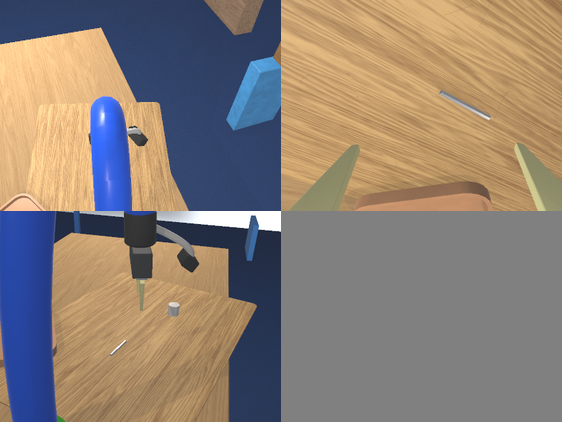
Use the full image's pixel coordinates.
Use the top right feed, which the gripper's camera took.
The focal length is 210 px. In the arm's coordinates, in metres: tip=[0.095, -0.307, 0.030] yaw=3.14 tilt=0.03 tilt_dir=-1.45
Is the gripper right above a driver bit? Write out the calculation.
Driver bit: pixel (464, 104)
Going straight down, the gripper lands at: (436, 65)
Offset right in the image ≈ 0.027 m
Offset up in the image ≈ -0.041 m
Image right, in the arm's axes = (cos(yaw), sin(yaw)) = (cos(3.14), sin(3.14)) = (-1.000, 0.002)
Image up, in the arm's axes = (-sin(yaw), cos(yaw)) = (-0.002, -1.000)
Move = offset right × image right + offset up × image up = 0.027 × (-1.000, 0.002) + (-0.041) × (-0.002, -1.000) = (-0.027, 0.041) m
New position = tip + move = (0.095, -0.307) + (-0.027, 0.041) = (0.068, -0.266) m
Length of the move = √((-0.027)² + 0.041²) = 0.049 m
Lined up (within 0.02 m)? 0.049 ≥ 0.02, so no
